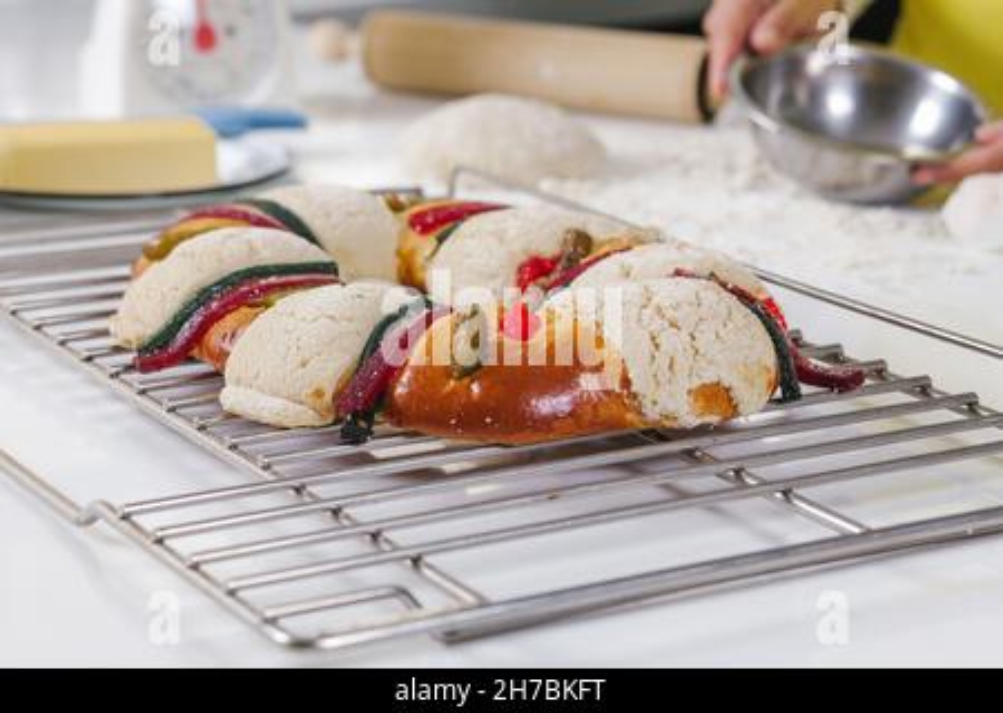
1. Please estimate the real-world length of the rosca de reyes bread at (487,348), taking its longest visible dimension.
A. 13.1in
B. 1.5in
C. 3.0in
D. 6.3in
A
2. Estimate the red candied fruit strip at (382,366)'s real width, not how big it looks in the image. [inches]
0.6in.
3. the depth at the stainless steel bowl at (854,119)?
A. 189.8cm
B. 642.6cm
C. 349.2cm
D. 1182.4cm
A
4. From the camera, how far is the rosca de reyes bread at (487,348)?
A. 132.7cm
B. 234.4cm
A
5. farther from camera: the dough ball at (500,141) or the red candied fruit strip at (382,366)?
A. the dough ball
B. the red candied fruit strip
A
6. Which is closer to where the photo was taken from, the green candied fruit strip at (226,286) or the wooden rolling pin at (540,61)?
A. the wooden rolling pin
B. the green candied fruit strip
B
